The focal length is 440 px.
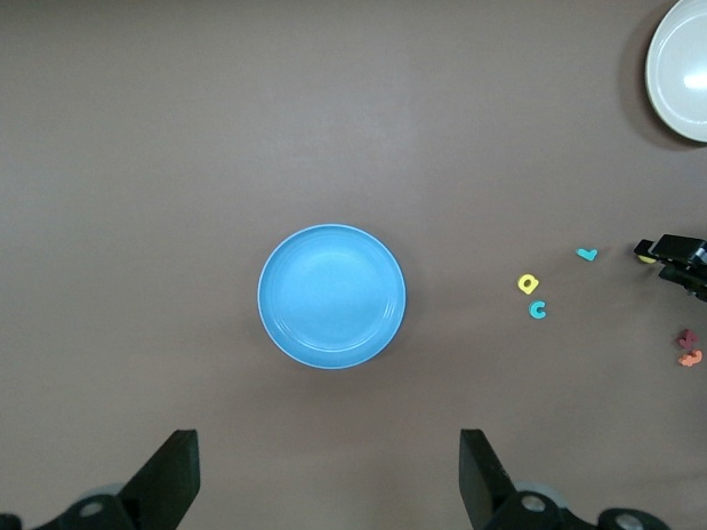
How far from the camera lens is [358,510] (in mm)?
659

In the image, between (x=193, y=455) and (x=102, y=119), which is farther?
(x=102, y=119)

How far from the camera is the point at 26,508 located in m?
0.65

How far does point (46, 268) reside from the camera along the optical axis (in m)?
0.60

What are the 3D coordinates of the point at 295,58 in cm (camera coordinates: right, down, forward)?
(-7.6, -26.8, 57.7)

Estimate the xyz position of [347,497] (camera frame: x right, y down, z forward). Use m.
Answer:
(-0.009, 0.349, 0.656)

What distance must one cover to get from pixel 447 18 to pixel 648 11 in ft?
0.87

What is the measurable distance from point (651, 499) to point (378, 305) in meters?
0.53

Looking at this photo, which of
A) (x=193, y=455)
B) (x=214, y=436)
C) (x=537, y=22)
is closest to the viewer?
(x=193, y=455)

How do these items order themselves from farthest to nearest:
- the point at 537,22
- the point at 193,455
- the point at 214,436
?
1. the point at 214,436
2. the point at 537,22
3. the point at 193,455

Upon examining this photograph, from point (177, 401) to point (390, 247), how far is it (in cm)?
37.5

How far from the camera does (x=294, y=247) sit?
0.60 meters

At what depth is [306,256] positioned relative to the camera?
0.60 meters

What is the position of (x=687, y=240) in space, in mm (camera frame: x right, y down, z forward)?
(400, -29, 522)

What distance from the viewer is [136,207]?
0.60m

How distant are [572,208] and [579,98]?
146mm

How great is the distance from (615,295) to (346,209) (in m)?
0.40

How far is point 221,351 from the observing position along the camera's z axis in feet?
2.05

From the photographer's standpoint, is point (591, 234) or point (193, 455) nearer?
point (193, 455)

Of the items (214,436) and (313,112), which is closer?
(313,112)

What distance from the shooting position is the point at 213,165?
23.32 inches

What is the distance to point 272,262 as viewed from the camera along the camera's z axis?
59.3 cm

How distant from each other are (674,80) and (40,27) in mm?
826
